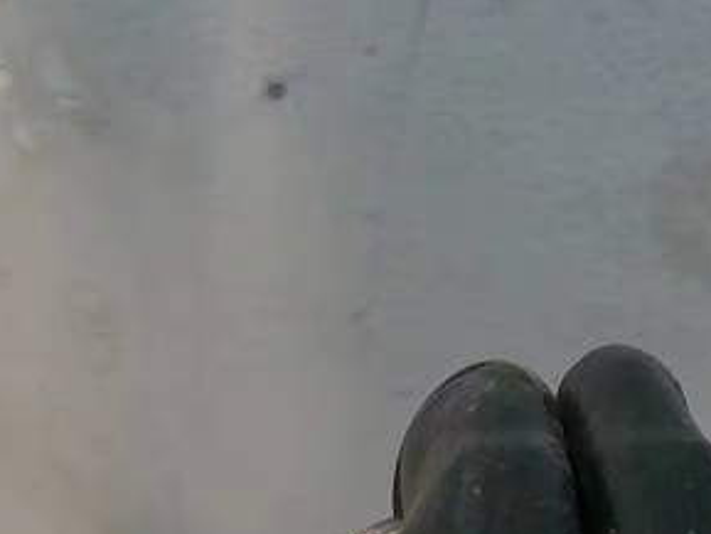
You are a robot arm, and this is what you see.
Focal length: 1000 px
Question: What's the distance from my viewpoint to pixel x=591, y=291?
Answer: 29 centimeters or so.

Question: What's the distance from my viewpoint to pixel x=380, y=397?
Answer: 36 centimeters or so.

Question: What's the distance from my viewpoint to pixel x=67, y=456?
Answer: 50 centimeters or so.

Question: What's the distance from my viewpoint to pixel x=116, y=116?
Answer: 41 centimeters or so.

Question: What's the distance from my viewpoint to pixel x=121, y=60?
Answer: 40 centimeters or so.

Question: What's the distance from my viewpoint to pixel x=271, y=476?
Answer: 40 centimeters or so.

